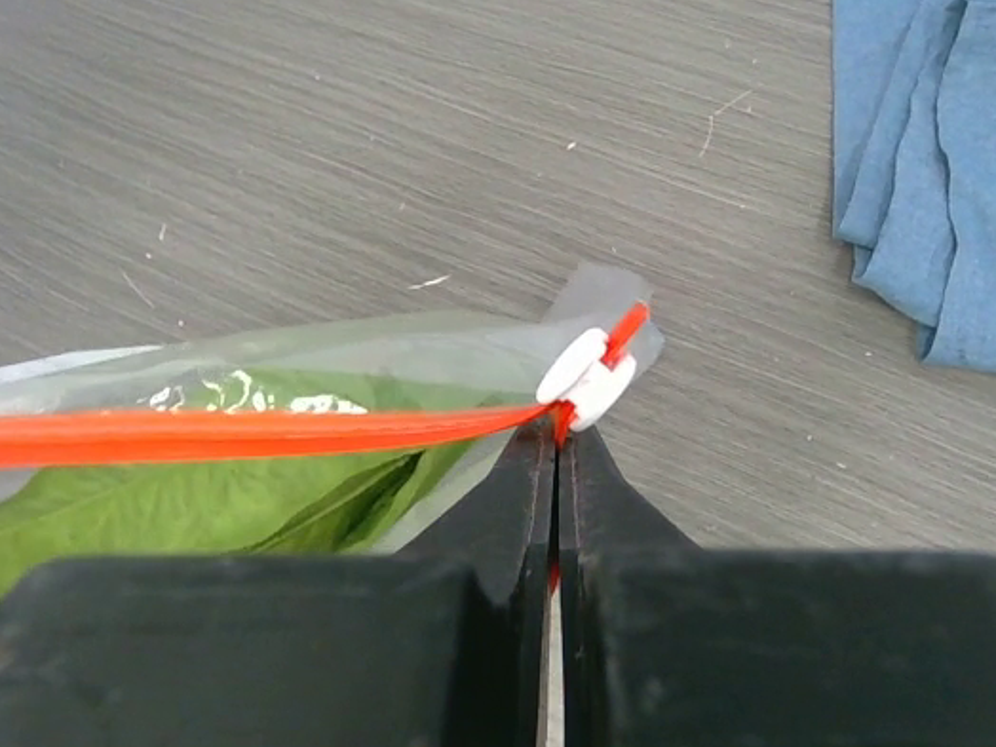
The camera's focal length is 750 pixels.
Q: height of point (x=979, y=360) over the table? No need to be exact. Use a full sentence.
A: Measured up from the table, point (x=979, y=360) is at 21 mm.
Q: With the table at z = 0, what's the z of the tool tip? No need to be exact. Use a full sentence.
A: To bring its tips level with the table, the hand must descend 262 mm.
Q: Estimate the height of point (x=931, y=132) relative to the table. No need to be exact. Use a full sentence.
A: Point (x=931, y=132) is 30 mm above the table.
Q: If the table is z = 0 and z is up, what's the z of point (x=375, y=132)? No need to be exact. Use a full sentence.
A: Measured up from the table, point (x=375, y=132) is at 0 mm.
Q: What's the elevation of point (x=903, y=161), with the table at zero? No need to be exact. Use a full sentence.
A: Point (x=903, y=161) is 34 mm above the table.
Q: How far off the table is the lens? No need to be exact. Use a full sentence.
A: The camera is 409 mm above the table.
